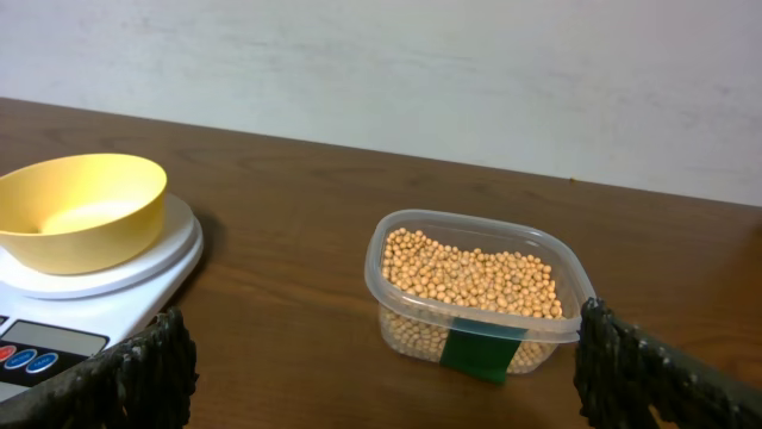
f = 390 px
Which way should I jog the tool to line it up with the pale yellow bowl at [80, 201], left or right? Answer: left
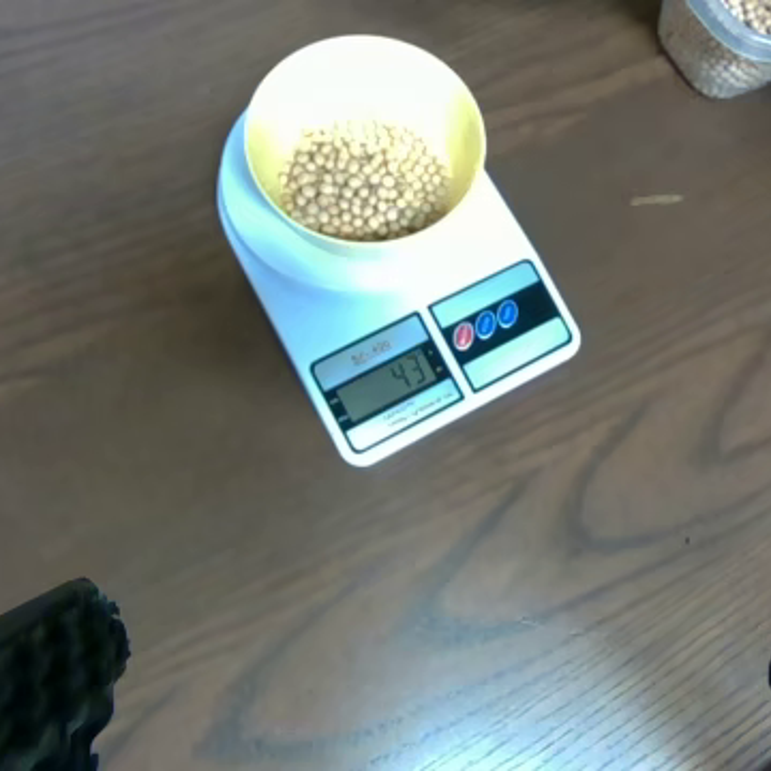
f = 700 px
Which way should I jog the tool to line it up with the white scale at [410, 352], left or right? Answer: left
